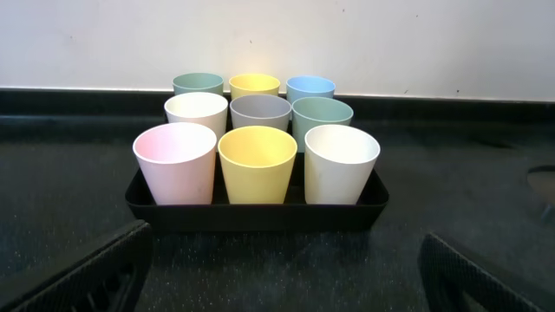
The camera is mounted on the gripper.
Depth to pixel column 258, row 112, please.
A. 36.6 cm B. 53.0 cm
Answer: A
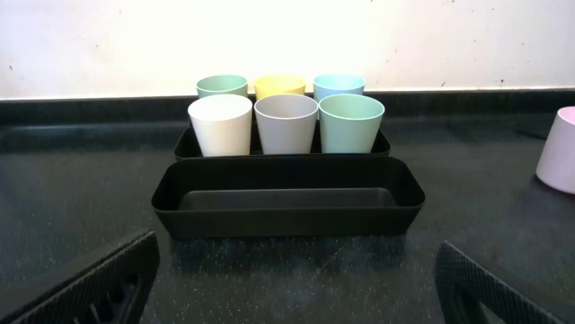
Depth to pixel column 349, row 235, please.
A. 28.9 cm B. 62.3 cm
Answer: A
